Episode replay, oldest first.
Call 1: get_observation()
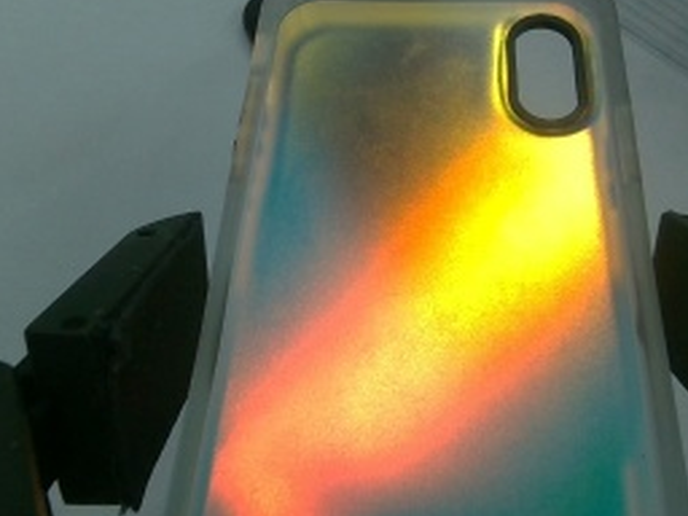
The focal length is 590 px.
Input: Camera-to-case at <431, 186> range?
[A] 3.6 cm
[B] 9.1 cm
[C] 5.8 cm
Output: [B]
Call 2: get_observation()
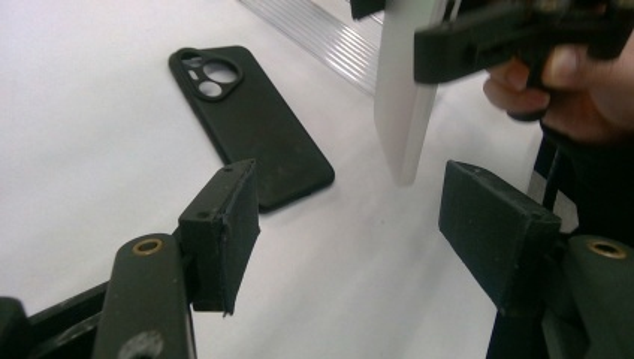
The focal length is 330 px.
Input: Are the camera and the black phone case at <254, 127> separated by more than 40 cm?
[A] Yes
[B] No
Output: [B]
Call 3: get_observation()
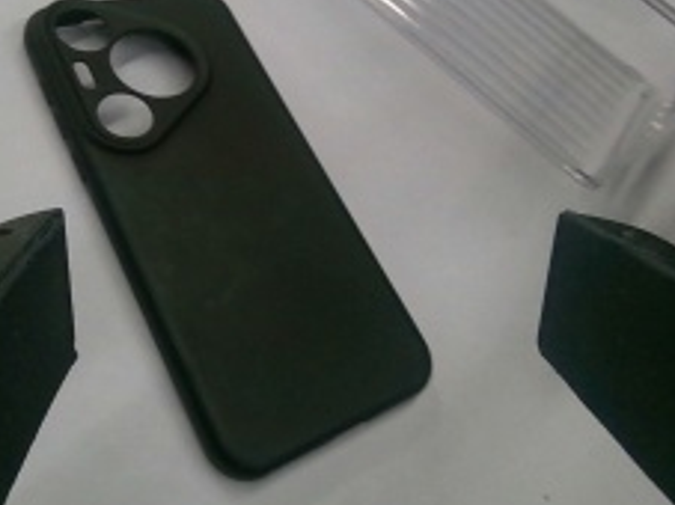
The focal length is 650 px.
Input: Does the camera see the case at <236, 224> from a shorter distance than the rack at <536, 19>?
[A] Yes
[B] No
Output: [A]
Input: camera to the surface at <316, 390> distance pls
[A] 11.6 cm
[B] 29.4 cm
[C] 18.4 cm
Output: [C]
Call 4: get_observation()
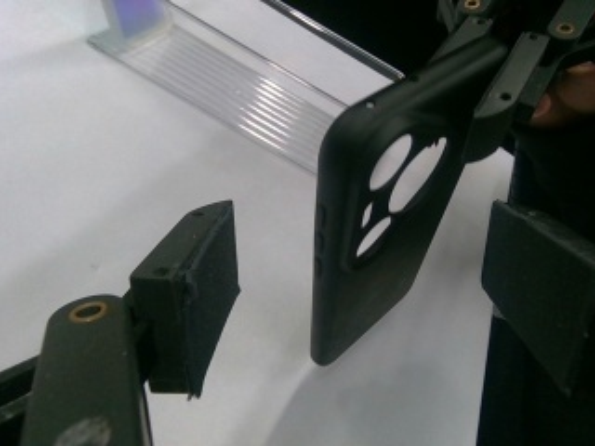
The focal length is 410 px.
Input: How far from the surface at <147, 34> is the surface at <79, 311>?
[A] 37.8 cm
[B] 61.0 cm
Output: [A]
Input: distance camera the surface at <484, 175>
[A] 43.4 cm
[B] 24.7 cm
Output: [A]
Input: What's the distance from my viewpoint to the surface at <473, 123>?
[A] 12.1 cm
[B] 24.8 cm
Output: [A]
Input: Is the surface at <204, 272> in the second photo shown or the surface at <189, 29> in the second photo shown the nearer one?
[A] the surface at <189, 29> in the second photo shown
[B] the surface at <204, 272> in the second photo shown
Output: [B]
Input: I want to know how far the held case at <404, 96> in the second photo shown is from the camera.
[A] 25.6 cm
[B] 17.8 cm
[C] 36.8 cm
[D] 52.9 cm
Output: [B]
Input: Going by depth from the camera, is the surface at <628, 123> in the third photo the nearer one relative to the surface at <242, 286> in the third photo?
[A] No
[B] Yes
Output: [A]
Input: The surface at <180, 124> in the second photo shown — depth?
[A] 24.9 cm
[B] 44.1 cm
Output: [A]
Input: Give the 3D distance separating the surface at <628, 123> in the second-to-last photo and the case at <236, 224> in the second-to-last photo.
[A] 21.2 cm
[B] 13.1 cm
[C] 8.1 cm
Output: [A]
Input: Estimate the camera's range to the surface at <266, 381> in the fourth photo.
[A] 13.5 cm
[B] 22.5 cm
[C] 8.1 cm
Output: [B]
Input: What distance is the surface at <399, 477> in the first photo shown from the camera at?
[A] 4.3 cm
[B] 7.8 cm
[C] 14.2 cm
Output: [B]
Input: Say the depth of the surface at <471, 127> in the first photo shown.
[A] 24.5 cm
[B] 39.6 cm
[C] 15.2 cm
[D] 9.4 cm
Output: [D]
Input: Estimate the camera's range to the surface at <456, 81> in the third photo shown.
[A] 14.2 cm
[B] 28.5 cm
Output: [B]
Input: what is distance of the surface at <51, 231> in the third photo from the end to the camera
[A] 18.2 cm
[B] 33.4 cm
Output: [A]
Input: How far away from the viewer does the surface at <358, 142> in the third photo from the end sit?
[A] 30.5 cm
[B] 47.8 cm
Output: [A]
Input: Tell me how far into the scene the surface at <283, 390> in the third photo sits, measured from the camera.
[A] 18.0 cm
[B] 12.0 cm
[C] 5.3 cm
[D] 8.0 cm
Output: [A]
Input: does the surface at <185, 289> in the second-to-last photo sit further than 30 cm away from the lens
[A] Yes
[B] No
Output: [B]
